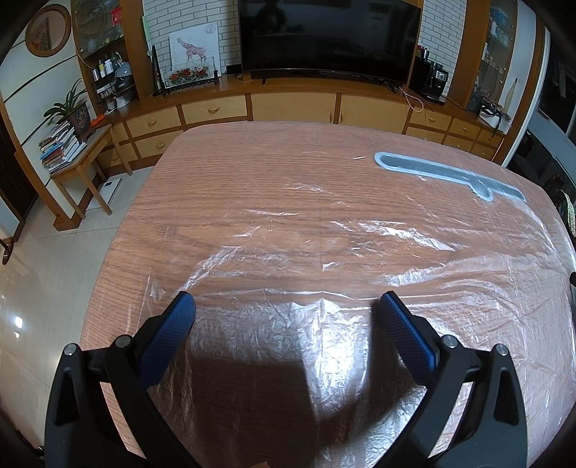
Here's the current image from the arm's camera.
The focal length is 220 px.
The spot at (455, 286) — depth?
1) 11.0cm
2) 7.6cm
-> 1)
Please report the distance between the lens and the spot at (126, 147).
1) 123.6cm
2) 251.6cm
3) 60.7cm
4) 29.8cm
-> 1)
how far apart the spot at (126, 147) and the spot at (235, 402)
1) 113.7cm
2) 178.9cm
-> 2)
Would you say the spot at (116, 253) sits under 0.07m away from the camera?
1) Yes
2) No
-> 2)
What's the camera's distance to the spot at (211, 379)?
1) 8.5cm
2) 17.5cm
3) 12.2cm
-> 1)
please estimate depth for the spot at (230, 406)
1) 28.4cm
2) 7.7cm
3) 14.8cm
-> 2)
